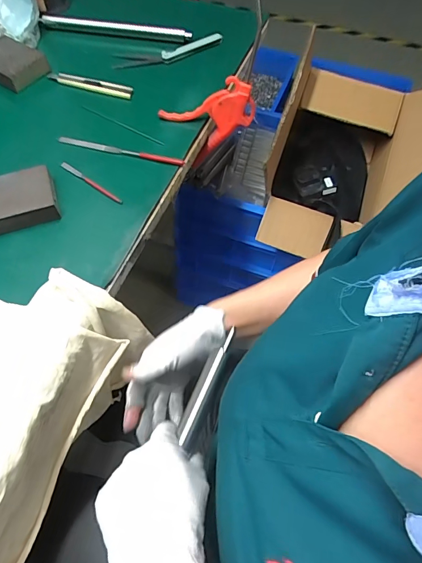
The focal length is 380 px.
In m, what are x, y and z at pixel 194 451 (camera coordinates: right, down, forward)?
(-0.015, 0.146, 0.323)

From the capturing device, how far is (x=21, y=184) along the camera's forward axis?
1.413 ft

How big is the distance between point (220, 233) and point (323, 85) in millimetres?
350

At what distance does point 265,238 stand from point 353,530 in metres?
0.532

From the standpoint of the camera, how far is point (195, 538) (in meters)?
0.252

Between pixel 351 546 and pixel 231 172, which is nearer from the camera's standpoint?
pixel 351 546

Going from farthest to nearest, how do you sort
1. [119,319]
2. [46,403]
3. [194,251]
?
[194,251] > [119,319] > [46,403]

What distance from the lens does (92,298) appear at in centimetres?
37.4

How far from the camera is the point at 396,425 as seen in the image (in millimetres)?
194

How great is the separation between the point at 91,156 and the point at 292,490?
44.7cm

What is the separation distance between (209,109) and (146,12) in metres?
0.380

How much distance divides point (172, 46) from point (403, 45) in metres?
1.688

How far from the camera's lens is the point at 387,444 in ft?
0.633

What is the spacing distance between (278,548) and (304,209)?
582 millimetres

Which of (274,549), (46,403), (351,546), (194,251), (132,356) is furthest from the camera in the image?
(194,251)

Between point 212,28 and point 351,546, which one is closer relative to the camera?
point 351,546

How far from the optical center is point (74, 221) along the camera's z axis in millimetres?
434

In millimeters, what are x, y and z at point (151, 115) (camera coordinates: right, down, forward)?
(-87, -240, 547)

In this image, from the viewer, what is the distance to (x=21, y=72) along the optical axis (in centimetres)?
54.4

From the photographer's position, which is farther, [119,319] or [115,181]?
[115,181]

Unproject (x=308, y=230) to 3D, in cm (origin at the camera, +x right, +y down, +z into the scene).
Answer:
(17.1, -9.0, 68.5)

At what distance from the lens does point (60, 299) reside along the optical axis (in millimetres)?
367

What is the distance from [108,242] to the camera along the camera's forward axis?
0.418 metres
